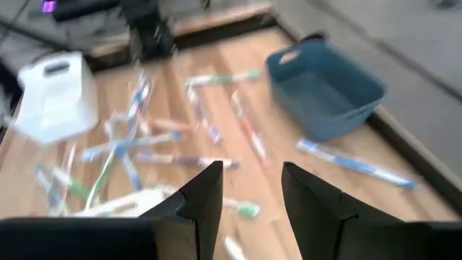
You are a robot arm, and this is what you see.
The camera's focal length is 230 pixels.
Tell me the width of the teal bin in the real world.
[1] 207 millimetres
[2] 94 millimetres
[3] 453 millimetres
[1] 207 millimetres
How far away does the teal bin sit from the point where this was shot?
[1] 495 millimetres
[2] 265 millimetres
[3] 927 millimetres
[1] 495 millimetres
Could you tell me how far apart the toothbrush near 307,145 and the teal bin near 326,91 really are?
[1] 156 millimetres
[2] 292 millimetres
[1] 156 millimetres
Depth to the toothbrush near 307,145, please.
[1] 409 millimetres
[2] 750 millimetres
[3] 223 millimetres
[1] 409 millimetres
